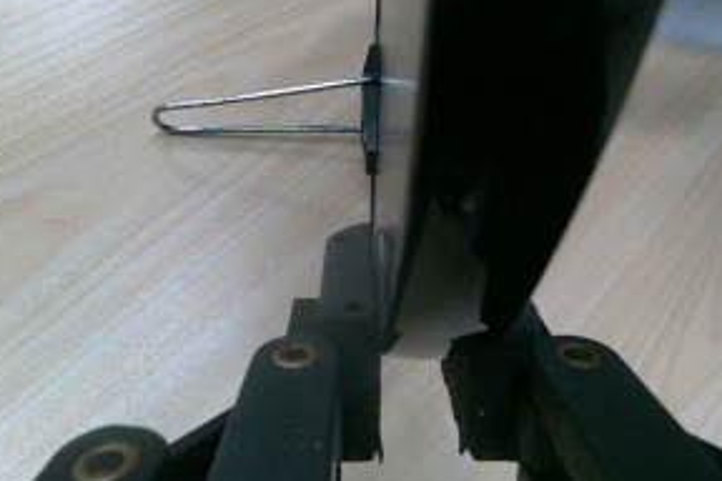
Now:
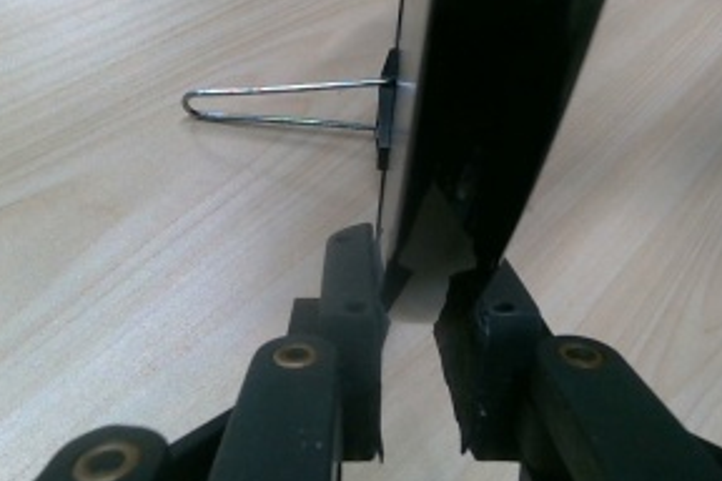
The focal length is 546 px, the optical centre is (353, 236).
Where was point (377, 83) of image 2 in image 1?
[359, 83]
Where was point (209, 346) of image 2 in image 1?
[173, 368]
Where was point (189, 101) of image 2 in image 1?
[154, 106]
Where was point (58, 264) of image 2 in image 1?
[10, 283]
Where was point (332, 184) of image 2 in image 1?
[308, 189]
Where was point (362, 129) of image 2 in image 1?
[344, 131]
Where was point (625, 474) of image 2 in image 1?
on the gripper
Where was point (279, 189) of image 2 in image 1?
[251, 196]
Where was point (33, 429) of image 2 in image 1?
out of view
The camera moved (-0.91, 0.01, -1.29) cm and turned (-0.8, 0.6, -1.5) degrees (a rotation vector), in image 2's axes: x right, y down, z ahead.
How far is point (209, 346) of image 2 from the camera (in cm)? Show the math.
In image 1: (173, 368)
Lens distortion: small
Without the rotation = (173, 368) rotated by (0.8, -0.6, 1.5) degrees = (164, 356)
Disparity in x = 164 − 209 = -45 px
Pixels from centre = 164 − 353 = -189 px
Depth = (focal length × move right − pixels from centre × move ahead) ÷ disparity = (546 × (-0.91) − (-189) × (-1.29)) ÷ (-45) = (-496.86 − 243.81) ÷ (-45) = -740.67 ÷ (-45) = 16.5 cm
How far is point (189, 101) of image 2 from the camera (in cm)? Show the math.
In image 1: (154, 106)
Lens distortion: small
Without the rotation = (154, 106) rotated by (0.8, -0.6, 1.5) degrees = (150, 92)
Disparity in x = 150 − 189 = -39 px
Pixels from centre = 150 − 353 = -203 px
Depth = (focal length × move right − pixels from centre × move ahead) ÷ disparity = (546 × (-0.91) − (-203) × (-1.29)) ÷ (-39) = (-496.86 − 261.87) ÷ (-39) = -758.73 ÷ (-39) = 19.5 cm
